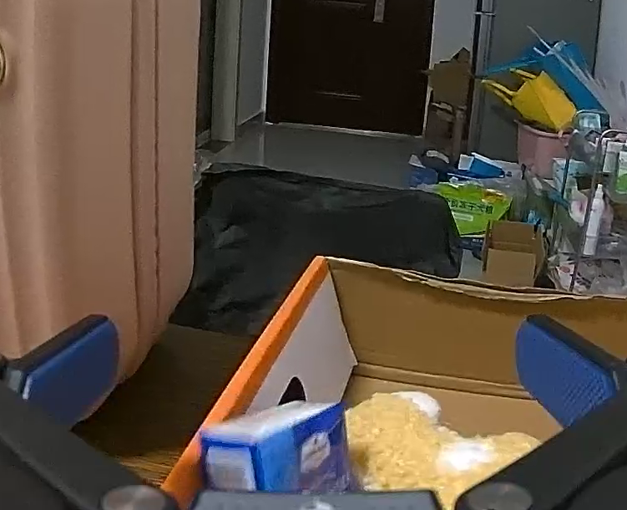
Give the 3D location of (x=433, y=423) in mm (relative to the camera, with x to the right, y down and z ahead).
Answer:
(45, 65, 230)

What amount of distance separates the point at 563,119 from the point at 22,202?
2.140 metres

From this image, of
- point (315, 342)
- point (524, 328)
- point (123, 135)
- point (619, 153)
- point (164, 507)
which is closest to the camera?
point (164, 507)

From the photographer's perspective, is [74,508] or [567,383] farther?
[567,383]

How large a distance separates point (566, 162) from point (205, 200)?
1388 millimetres

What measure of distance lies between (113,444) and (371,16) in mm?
4312

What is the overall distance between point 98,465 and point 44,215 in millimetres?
170

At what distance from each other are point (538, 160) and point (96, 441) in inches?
89.12

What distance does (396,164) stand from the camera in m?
3.756

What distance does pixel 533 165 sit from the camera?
2.334 metres

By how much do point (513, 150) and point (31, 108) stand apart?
260.4 cm

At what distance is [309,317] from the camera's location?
0.292 metres

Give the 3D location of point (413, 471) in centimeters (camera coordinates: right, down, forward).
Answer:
(3.4, 7.6, 20.6)

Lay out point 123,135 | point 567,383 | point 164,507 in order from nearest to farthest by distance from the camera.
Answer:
point 164,507, point 567,383, point 123,135

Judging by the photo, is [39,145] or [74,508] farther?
[39,145]

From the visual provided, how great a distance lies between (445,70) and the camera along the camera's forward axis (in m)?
3.931

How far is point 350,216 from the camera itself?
103.2 cm

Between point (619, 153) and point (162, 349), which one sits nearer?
point (162, 349)

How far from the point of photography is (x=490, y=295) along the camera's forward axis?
315 millimetres

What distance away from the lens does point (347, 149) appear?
399.5 cm

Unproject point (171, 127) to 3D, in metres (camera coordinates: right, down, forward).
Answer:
(-0.069, -0.061, 0.294)

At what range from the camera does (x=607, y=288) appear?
179.1cm

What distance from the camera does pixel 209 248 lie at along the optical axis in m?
1.080
